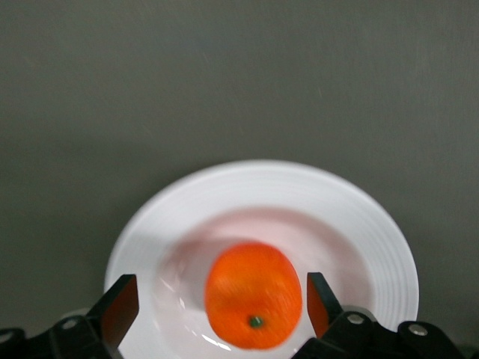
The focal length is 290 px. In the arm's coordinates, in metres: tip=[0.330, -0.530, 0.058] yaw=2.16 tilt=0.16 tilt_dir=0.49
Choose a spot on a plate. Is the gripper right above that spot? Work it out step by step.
Plate: pixel (295, 207)
Going straight down, the gripper lands at: (224, 284)
Offset right in the image: about 0.046 m
Offset up in the image: about 0.036 m
Image right, in the arm's axes = (cos(yaw), sin(yaw)) = (cos(2.16), sin(2.16)) = (-0.556, 0.831)
Image up, in the arm's axes = (-sin(yaw), cos(yaw)) = (-0.831, -0.556)
Move = offset right * image right + offset up * image up = 0.046 * (-0.556, 0.831) + 0.036 * (-0.831, -0.556) = (-0.055, 0.018) m
Target = tip + move = (0.330, -0.530) + (-0.055, 0.018) = (0.275, -0.512) m
Length of the move = sqrt((-0.055)^2 + 0.018^2) = 0.058 m
Lined up (within 0.02 m)? 0.058 >= 0.02, so no
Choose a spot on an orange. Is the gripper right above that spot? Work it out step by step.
Orange: pixel (253, 301)
Going straight down, the gripper lands at: (224, 284)
Offset right in the image: about 0.017 m
Offset up in the image: about -0.008 m
Image right, in the arm's axes = (cos(yaw), sin(yaw)) = (cos(2.16), sin(2.16)) = (-0.556, 0.831)
Image up, in the arm's axes = (-sin(yaw), cos(yaw)) = (-0.831, -0.556)
Move = offset right * image right + offset up * image up = 0.017 * (-0.556, 0.831) + (-0.008) * (-0.831, -0.556) = (-0.003, 0.019) m
Target = tip + move = (0.330, -0.530) + (-0.003, 0.019) = (0.327, -0.511) m
Length of the move = sqrt((-0.003)^2 + 0.019^2) = 0.019 m
Lined up (within 0.02 m)? 0.019 < 0.02, so yes
